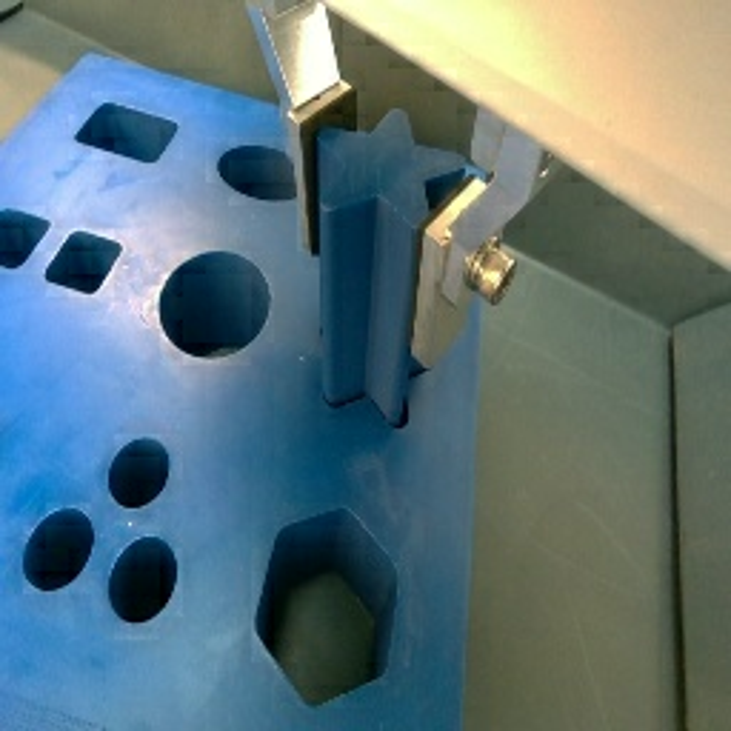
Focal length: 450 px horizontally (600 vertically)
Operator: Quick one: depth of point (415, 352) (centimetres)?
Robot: 13.2 cm, roughly.
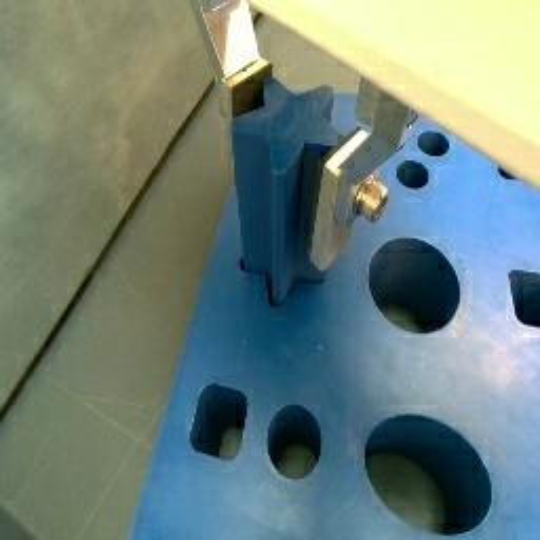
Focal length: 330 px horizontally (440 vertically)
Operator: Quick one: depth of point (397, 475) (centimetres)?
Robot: 16.9 cm, roughly.
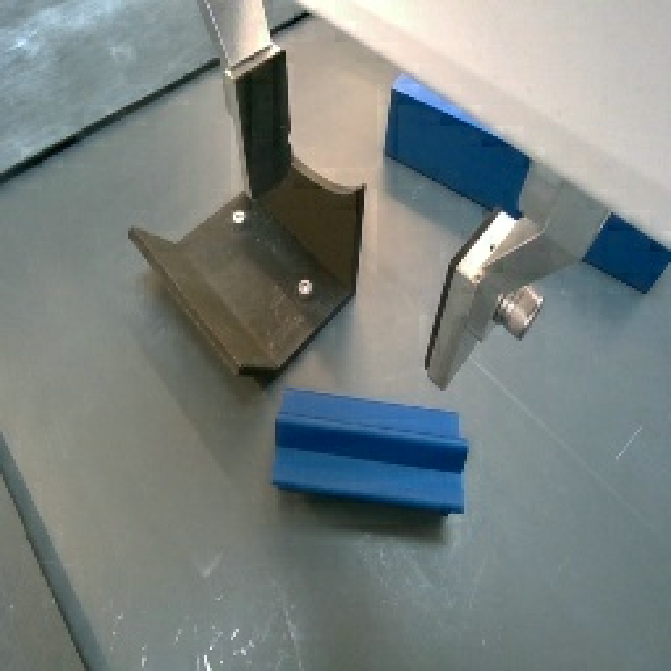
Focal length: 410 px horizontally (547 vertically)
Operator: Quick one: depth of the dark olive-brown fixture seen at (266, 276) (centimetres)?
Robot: 29.9 cm, roughly.
